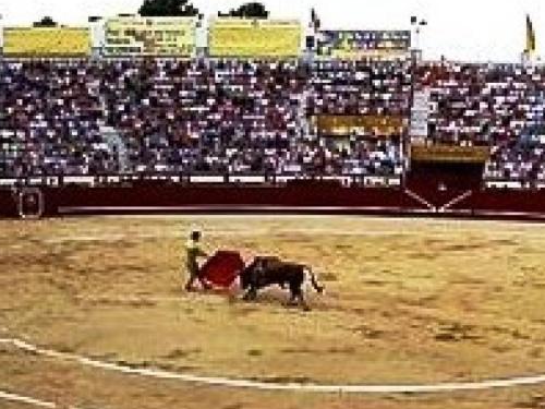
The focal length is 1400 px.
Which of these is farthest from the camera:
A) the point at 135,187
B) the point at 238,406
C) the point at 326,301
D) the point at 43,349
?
the point at 135,187

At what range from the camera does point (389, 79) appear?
167ft

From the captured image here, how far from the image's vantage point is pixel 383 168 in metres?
45.0

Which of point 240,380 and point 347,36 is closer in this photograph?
point 240,380

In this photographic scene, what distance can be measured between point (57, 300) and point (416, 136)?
24.8m

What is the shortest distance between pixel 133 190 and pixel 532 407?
2480 centimetres

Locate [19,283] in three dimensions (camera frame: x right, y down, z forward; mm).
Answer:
(-4599, 1426, 25773)

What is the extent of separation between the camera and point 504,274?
27573 mm

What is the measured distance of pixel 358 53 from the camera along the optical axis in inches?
2042

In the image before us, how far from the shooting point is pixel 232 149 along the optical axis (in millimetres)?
45825

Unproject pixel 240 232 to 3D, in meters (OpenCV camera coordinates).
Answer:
(-0.78, 0.69, 34.44)

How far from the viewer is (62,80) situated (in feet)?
162

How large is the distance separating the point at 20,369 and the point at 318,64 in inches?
1353

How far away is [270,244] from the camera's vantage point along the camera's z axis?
3189 centimetres

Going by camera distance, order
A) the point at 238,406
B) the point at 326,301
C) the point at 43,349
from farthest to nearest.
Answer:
the point at 326,301, the point at 43,349, the point at 238,406

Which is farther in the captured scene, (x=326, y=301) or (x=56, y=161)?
(x=56, y=161)

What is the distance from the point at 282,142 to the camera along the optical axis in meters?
46.5

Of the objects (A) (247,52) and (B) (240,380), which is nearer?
(B) (240,380)

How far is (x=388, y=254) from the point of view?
99.5ft

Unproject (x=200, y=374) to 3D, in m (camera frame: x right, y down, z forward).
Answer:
(-0.92, 2.17, 17.94)

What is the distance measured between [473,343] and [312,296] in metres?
4.69

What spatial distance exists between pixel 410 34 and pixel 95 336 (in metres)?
34.0

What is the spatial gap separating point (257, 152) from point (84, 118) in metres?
6.03
